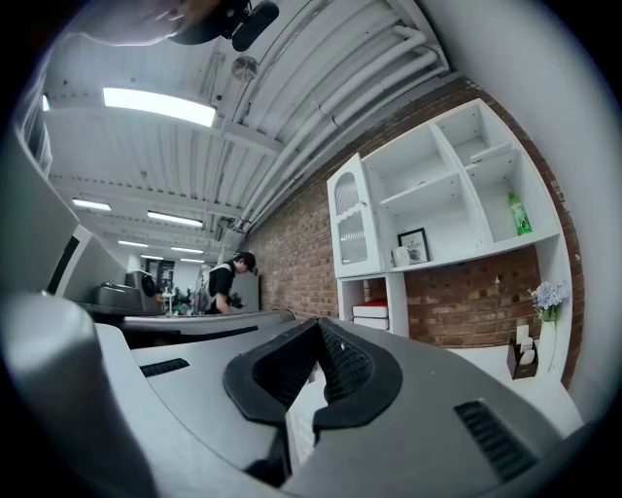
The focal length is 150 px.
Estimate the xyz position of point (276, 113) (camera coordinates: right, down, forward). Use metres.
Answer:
(-0.406, -1.406, 1.188)

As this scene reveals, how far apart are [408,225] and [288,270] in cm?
146.0

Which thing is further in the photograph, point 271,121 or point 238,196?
point 238,196

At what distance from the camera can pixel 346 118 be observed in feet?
3.157

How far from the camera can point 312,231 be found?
1.540 metres

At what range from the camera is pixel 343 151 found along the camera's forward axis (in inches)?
52.25

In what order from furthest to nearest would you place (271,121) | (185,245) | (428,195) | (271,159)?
(185,245), (271,159), (271,121), (428,195)

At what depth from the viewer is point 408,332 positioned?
0.652 metres

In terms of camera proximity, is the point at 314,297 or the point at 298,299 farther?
the point at 298,299

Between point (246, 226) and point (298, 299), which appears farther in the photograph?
point (246, 226)

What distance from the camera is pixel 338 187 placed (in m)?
0.873

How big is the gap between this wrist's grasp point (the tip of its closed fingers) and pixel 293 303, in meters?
1.677

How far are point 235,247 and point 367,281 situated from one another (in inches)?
164.09

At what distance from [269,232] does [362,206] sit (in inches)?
80.57

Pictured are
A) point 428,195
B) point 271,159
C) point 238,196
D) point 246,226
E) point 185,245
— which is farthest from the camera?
point 185,245

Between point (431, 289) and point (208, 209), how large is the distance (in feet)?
11.478

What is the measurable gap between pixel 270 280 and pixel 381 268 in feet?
6.389

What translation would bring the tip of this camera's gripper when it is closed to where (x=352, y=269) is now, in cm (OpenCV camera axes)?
(19.1, 5.6, 60.9)

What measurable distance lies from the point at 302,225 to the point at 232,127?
1.350 meters

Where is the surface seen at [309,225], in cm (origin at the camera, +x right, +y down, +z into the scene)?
(-6.4, -25.1, 159.9)

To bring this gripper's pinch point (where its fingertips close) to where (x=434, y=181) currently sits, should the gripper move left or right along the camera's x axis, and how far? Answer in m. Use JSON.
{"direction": "right", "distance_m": 0.486}

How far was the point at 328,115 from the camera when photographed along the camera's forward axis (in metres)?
1.062

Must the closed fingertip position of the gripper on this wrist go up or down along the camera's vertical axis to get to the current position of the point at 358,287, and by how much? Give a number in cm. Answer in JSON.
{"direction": "down", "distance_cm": 18.9}

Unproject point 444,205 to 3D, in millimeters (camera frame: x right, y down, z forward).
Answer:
(662, -217, 594)

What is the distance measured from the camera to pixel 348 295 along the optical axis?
790 mm

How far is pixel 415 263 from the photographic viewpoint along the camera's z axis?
0.673 m

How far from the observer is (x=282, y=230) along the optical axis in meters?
2.098
